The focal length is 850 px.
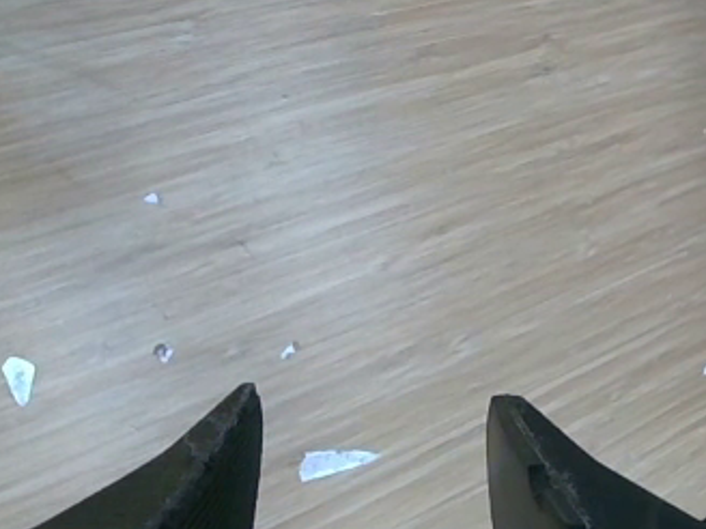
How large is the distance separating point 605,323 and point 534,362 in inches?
1.77

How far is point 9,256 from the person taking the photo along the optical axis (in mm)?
265

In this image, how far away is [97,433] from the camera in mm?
290

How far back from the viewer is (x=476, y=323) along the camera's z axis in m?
0.359

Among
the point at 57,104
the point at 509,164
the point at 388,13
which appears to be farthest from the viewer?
the point at 509,164

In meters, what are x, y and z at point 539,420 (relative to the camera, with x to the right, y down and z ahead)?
(0.028, 0.023, 0.124)

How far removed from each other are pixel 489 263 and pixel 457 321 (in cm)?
2.8

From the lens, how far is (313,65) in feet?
0.981

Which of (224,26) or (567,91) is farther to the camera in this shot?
(567,91)

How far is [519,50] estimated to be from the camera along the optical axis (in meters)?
0.340

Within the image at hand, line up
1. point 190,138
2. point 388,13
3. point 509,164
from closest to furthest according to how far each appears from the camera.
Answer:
point 190,138 → point 388,13 → point 509,164

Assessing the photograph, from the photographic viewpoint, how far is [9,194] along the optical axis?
26.1 centimetres

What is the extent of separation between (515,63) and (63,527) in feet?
0.955

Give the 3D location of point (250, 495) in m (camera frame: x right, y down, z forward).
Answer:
(-0.016, 0.036, 0.132)

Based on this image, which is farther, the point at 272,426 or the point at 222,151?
the point at 272,426

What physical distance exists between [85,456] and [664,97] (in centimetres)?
29.0

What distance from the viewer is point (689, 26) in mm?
383

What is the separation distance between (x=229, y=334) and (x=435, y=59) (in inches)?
5.08

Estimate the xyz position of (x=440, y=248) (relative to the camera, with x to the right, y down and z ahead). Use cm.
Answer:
(3.5, -0.6, 34.1)

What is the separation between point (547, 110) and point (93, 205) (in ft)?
0.616

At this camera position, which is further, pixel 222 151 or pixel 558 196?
pixel 558 196

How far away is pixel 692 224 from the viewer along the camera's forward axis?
0.411m

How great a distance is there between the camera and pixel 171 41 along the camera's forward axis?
10.82 inches
